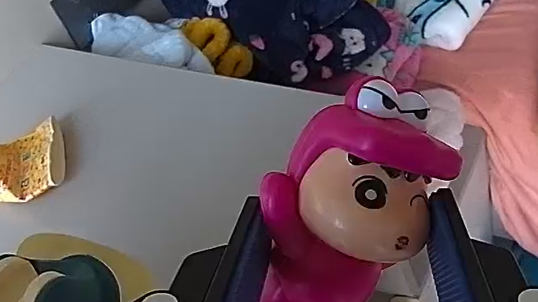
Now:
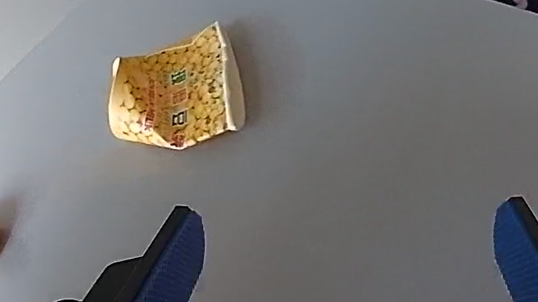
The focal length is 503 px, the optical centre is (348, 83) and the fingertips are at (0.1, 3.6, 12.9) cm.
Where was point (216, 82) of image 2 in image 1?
[45, 156]
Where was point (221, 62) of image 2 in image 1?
[49, 143]
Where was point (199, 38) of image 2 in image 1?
[39, 129]
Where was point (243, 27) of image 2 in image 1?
[71, 118]
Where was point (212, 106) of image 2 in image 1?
[41, 172]
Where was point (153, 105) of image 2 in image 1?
[8, 174]
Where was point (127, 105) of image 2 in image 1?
out of view
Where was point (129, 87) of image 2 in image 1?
out of view
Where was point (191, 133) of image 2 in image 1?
[30, 190]
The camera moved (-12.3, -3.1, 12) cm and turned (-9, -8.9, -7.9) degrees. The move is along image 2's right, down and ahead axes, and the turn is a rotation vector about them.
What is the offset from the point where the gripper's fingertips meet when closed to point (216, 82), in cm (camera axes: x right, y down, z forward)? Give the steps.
Match in image 1: (45, 156)
Lens distortion: too large to triangulate
Depth ≈ 28.8 cm
Right of the camera = (x - centre x) × depth / focal length = (216 - 348) × 28.8 / 503 = -7.6 cm
Down from the camera = (y - centre y) × depth / focal length = (82 - 83) × 28.8 / 503 = -0.1 cm
Offset = (right, down, depth) - fingertips = (-7.6, -0.1, 28.8) - (0.1, 3.6, 12.9) = (-7.7, -3.7, 15.9) cm
Between the fingers? no
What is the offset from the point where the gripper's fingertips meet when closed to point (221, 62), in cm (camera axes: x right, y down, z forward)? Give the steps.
Match in image 1: (49, 143)
Lens distortion: too large to triangulate
Depth ≈ 29.9 cm
Right of the camera ≈ -7.7 cm
Down from the camera ≈ -1.3 cm
Offset = (right, down, depth) - fingertips = (-7.7, -1.3, 29.9) - (0.1, 3.6, 12.9) = (-7.8, -4.9, 17.0) cm
Between the fingers? no
